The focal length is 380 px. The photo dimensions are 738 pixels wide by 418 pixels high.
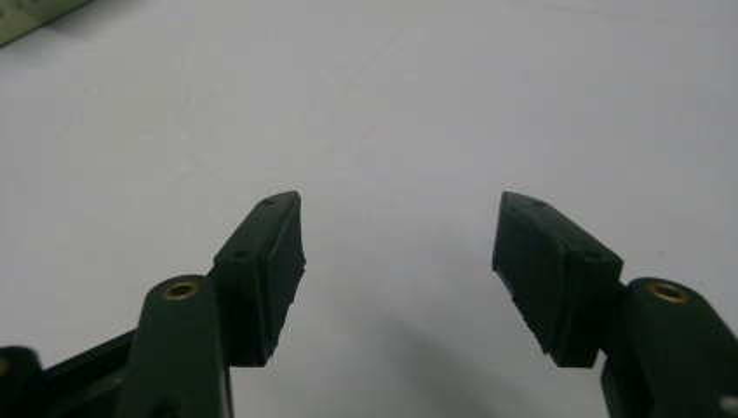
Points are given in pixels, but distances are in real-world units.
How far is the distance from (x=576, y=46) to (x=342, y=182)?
0.554 ft

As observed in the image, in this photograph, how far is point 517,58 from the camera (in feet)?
0.740

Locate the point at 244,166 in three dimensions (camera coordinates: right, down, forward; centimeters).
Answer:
(-6.4, -2.2, 19.5)

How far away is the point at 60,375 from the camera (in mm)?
60

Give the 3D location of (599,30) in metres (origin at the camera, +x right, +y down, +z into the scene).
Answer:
(0.144, -0.111, 0.234)

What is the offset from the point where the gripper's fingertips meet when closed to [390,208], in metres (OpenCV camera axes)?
(0.001, -0.007, 0.056)

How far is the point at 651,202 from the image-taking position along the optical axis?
0.155 meters

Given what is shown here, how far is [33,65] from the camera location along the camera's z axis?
0.294 meters

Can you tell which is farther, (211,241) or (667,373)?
(211,241)

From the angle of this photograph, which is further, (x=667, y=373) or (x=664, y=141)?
(x=664, y=141)

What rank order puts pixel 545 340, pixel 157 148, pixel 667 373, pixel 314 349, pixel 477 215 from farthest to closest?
pixel 157 148 → pixel 477 215 → pixel 314 349 → pixel 545 340 → pixel 667 373

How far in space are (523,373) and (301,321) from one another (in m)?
0.078

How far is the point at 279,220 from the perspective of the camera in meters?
0.087

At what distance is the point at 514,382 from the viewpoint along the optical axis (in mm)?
120

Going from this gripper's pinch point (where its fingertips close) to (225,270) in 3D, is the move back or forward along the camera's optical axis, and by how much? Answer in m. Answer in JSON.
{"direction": "back", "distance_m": 0.042}

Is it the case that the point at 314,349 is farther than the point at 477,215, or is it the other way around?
the point at 477,215

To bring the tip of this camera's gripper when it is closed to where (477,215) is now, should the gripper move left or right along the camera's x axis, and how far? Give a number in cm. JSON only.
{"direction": "right", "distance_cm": 3.8}

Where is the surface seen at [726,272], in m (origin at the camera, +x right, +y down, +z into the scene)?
(0.127, 0.023, 0.134)

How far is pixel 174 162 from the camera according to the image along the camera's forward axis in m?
0.202

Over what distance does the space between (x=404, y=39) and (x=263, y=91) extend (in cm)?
10.0

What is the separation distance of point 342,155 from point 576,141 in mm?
113

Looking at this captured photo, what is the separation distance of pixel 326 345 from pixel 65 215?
15.6 centimetres

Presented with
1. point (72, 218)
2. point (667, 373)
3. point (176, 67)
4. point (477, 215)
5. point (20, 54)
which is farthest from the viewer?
point (20, 54)

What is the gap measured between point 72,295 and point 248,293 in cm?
13.7

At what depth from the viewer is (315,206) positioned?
0.568 feet

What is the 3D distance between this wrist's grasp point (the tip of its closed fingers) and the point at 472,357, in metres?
0.053

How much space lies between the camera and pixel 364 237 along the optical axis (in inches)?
6.30
